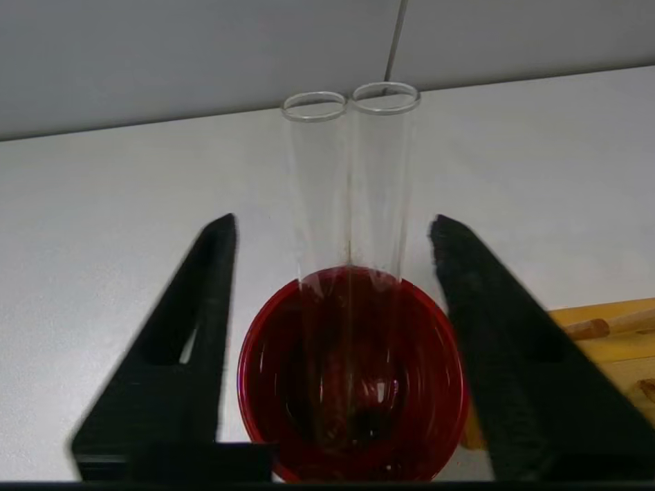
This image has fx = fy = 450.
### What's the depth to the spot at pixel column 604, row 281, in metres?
0.268 m

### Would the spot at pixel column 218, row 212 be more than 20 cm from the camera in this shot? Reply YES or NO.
YES

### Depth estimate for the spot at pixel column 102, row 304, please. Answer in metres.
0.257 m

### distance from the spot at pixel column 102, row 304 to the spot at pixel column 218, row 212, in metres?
0.088 m

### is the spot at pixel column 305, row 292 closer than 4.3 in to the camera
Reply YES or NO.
NO

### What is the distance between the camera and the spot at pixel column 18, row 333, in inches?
9.9 in

